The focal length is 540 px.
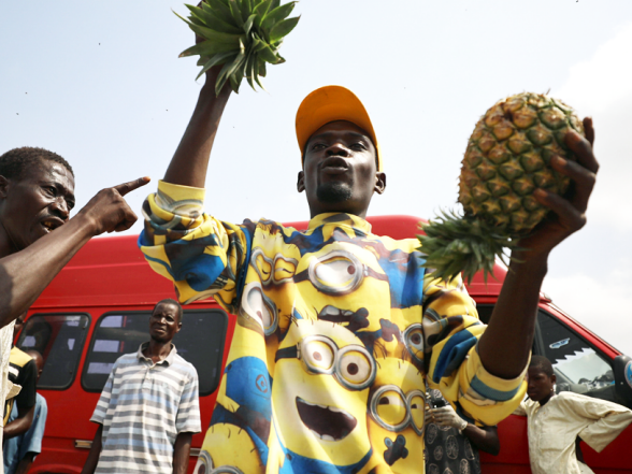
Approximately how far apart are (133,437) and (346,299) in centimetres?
332

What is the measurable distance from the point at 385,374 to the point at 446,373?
0.63 feet

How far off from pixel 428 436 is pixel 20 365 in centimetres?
332

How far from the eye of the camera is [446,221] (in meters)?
1.41

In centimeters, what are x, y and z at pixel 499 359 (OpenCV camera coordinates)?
(51, 34, 150)

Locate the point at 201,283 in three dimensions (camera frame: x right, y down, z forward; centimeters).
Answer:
(-36, 15, 169)

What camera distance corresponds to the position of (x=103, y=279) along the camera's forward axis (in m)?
5.81

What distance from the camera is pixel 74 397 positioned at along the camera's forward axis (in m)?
5.26

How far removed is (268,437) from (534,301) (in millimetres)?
818

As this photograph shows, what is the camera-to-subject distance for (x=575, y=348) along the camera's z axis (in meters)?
4.45

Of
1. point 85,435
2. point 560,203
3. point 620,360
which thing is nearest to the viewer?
point 560,203

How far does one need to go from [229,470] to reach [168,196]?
806 mm

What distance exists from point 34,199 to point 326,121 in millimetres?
1235

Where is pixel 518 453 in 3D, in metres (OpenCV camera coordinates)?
(1.57, 1.68, 4.20)

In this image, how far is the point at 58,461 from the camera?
16.5ft

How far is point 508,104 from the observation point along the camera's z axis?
1.41 m

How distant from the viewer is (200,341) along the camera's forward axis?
17.0 feet

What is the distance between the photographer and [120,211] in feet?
6.11

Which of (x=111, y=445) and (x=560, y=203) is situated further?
(x=111, y=445)

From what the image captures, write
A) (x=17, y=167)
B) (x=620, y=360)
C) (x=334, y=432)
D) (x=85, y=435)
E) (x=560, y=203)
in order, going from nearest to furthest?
(x=560, y=203)
(x=334, y=432)
(x=17, y=167)
(x=620, y=360)
(x=85, y=435)

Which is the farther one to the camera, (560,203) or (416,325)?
(416,325)

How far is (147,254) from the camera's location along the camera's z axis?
5.53ft

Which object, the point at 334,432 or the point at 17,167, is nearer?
the point at 334,432
